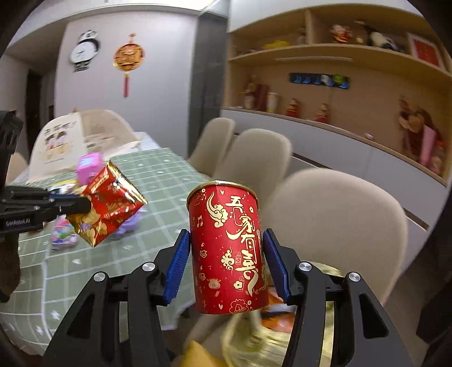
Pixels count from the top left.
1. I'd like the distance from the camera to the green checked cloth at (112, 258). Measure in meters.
0.215 meters
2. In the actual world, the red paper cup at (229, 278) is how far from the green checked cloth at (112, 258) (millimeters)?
228 millimeters
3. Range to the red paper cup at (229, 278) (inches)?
3.5 inches
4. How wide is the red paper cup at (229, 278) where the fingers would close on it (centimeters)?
4.5 centimeters
